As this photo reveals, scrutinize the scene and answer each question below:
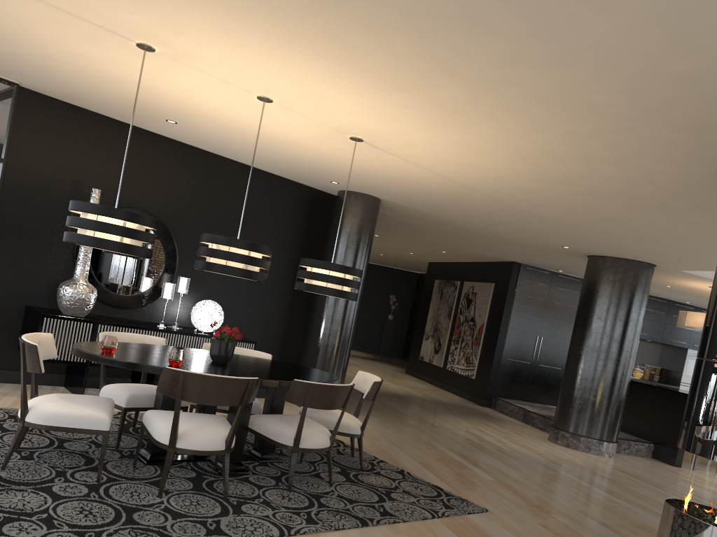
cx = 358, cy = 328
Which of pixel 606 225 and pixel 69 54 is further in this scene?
pixel 606 225

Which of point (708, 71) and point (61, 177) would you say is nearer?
point (708, 71)

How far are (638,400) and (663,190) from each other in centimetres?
576

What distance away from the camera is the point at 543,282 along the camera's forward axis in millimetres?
11520

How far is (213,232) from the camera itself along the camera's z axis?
7.03m

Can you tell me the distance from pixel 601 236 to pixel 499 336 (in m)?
4.30

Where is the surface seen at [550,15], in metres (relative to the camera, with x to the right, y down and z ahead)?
(0.80, -1.31, 2.58)

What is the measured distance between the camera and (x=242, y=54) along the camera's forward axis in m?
3.74

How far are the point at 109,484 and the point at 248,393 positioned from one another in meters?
1.00

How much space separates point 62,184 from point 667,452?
861 centimetres

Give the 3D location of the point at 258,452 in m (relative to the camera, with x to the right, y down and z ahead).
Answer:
(-0.80, 1.00, 4.95)

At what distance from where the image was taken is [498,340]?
1135 centimetres

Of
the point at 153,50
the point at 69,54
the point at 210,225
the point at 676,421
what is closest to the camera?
the point at 153,50

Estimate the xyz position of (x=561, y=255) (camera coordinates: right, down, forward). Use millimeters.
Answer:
(3085, -1099, 9407)

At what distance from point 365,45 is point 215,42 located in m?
0.98

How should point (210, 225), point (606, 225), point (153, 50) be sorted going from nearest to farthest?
point (153, 50) < point (606, 225) < point (210, 225)

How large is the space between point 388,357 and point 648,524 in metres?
13.5

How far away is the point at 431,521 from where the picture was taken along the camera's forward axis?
4328 mm

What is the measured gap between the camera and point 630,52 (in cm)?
276

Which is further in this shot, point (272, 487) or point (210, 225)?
point (210, 225)

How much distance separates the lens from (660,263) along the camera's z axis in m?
8.28

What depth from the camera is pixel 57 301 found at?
239 inches

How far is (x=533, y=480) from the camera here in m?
6.26
